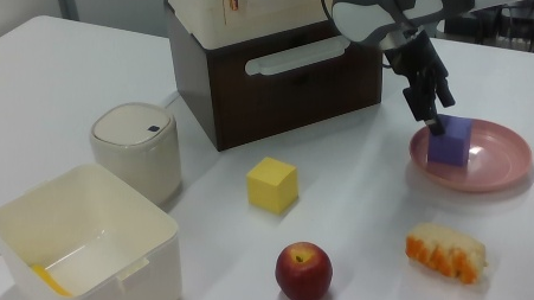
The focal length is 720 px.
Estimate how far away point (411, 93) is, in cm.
115.0
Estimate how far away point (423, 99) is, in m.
1.149
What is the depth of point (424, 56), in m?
1.157
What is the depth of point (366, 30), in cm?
101.0
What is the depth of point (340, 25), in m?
1.039
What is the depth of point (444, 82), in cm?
124.1
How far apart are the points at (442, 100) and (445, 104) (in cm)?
1.1
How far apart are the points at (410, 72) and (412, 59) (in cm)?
2.3
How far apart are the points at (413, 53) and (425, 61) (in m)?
0.024
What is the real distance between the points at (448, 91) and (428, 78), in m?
0.088
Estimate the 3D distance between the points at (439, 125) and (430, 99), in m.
0.047
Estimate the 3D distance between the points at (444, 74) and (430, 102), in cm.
10.6
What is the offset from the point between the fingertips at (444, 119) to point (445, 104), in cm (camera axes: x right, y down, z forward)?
1.2, -2.4, 3.5
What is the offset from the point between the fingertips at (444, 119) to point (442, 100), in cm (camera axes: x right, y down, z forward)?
0.5, -3.2, 3.3
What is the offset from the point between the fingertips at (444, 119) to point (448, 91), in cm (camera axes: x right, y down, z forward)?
1.2, -4.7, 2.0
